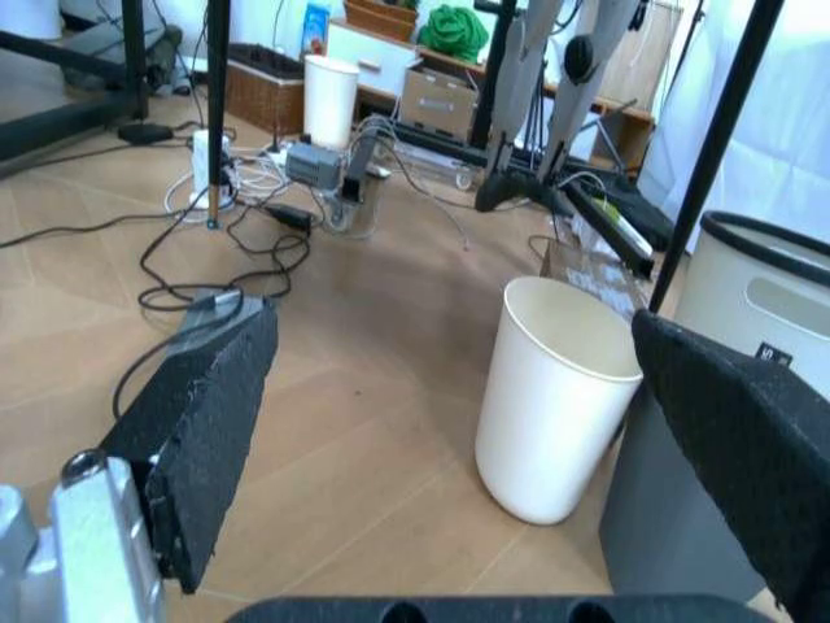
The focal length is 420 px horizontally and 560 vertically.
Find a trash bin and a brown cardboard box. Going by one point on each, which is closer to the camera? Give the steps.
Trash bin: at (566, 375), depth ≈ 55.6 cm
Brown cardboard box: at (438, 103), depth ≈ 205.7 cm
Comparison: 55.6 < 205.7
Answer: trash bin
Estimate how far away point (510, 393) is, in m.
0.623
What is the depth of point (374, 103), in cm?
229.4
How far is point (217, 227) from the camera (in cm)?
115.8
